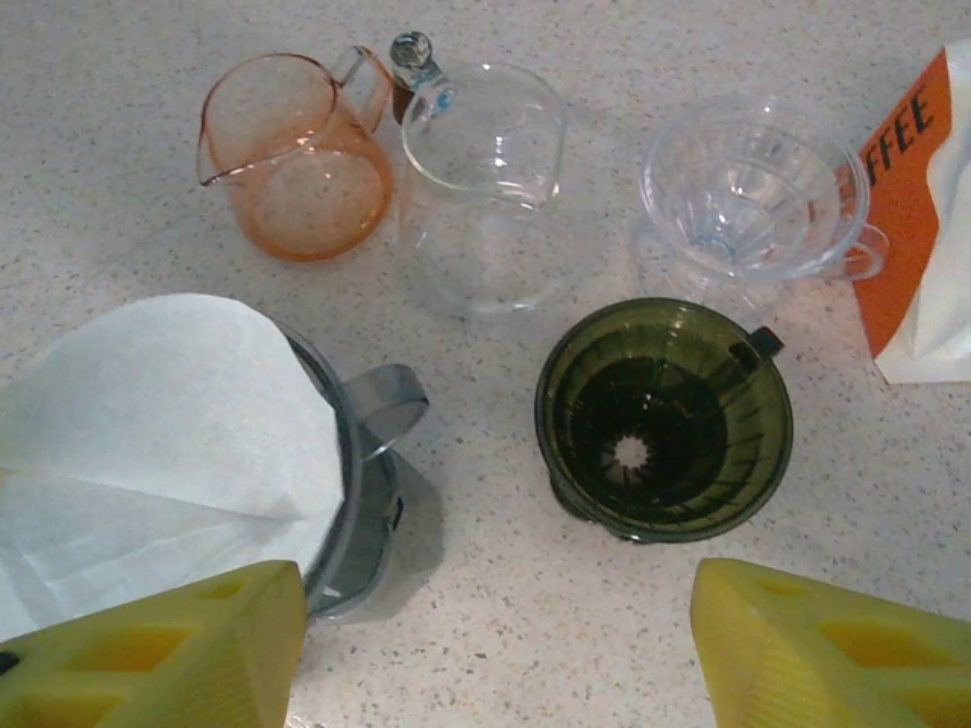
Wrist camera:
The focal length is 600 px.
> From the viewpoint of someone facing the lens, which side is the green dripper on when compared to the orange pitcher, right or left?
left
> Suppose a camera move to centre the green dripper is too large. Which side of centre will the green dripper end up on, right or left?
left
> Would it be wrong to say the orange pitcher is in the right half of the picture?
yes
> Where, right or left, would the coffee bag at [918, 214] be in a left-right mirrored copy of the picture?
left
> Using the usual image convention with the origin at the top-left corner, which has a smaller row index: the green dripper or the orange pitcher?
the orange pitcher
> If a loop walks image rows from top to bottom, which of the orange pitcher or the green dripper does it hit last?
the green dripper
